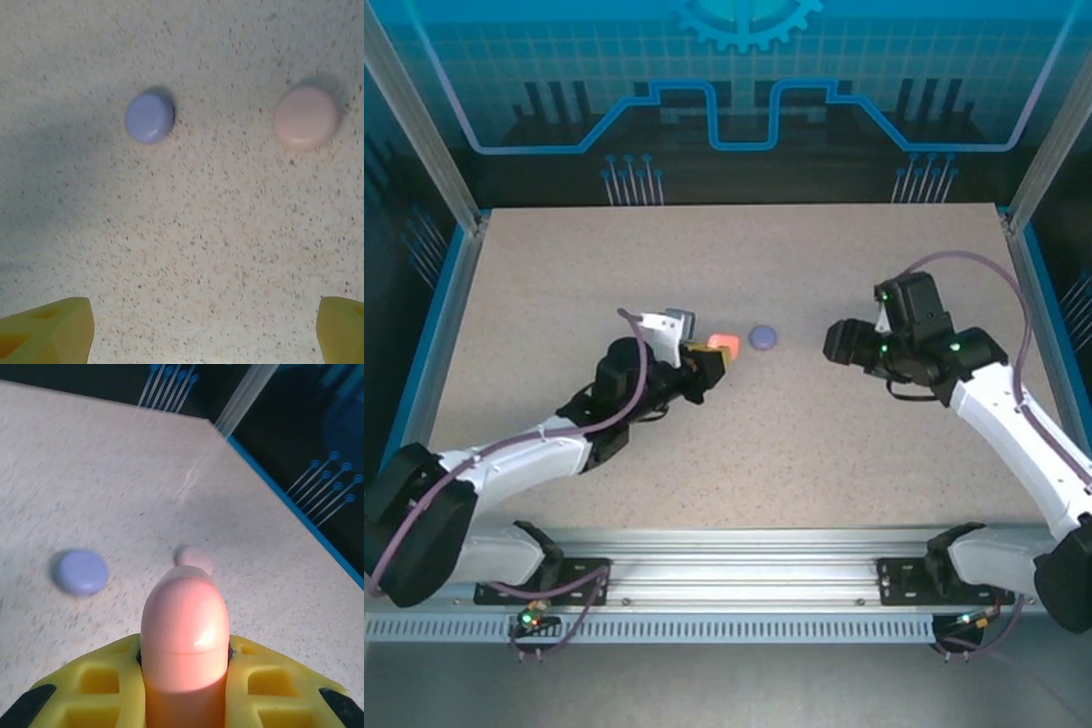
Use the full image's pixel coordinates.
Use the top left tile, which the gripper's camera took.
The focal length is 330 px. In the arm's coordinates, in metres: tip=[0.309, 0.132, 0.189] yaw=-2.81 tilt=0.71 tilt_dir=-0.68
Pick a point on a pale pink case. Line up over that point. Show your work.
Pale pink case: at (307, 116)
Going straight down, the gripper lands at: (297, 263)
Gap right in the image: about 0.014 m
Gap up in the image: about 0.109 m
Image right, in the arm's axes = (cos(yaw), sin(yaw)) = (cos(-2.81), sin(-2.81)) = (-0.946, -0.326)
Image up, in the arm's axes = (-sin(yaw), cos(yaw)) = (0.326, -0.946)
Move = gap right * image right + gap up * image up = 0.014 * (-0.946, -0.326) + 0.109 * (0.326, -0.946) = (0.022, -0.108) m
Target = tip + move = (0.309, 0.132) + (0.022, -0.108) = (0.331, 0.024) m
Length of the move = sqrt(0.022^2 + (-0.108)^2) = 0.110 m
Lined up already (within 0.02 m)? 0.110 >= 0.02, so no
